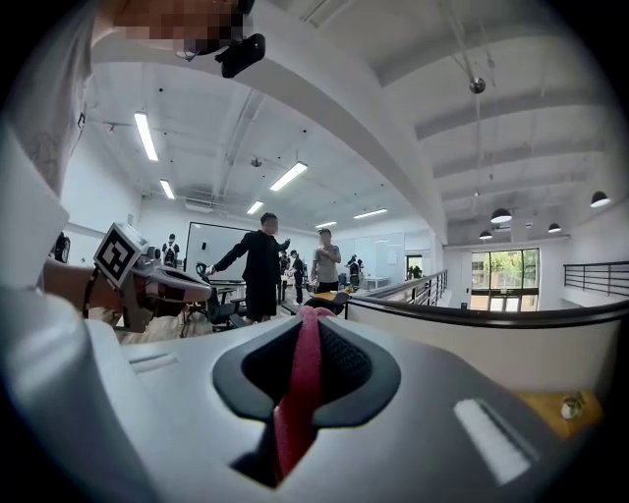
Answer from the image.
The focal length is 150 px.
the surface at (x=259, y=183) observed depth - 452.9 cm
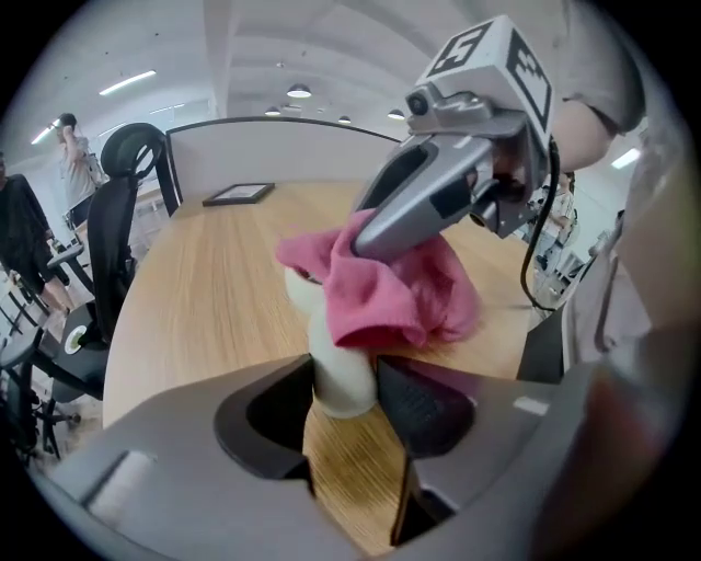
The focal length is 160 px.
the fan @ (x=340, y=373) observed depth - 8.8 cm
